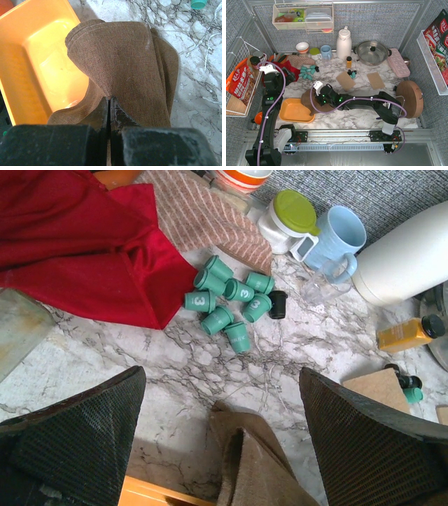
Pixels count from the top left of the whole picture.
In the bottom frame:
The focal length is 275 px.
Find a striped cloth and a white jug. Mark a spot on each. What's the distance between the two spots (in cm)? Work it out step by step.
Striped cloth: at (203, 219), depth ≈ 41.7 cm
White jug: at (406, 254), depth ≈ 48.5 cm
Gap across the image ≈ 35.9 cm
Depth gap = 48.5 − 41.7 = 6.8 cm
Distance = √(gap across the image² + depth gap²) = √(35.9² + 6.8²) = 36.5 cm
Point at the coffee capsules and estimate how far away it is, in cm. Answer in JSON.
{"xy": [240, 290], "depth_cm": 42.5}
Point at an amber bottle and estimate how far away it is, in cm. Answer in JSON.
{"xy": [409, 331], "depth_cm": 49.6}
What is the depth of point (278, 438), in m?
0.405
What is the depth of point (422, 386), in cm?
57.2
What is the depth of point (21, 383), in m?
0.304
